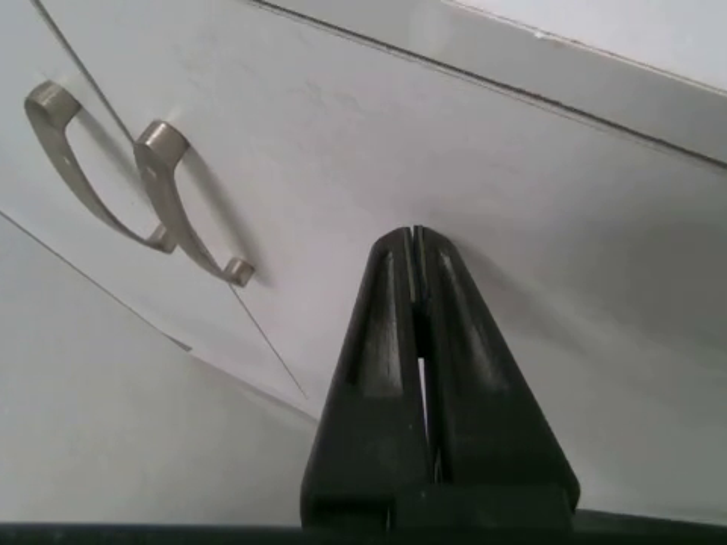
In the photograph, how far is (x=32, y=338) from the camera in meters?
0.946

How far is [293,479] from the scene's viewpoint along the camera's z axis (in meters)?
0.815

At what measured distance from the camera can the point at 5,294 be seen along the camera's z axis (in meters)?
0.989

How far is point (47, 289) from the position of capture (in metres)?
0.983

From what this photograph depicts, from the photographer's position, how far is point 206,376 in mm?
891

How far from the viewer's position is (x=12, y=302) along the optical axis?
0.980m

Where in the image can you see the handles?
(162, 141)

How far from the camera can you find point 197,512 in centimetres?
82.2

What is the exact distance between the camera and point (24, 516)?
83.8 centimetres
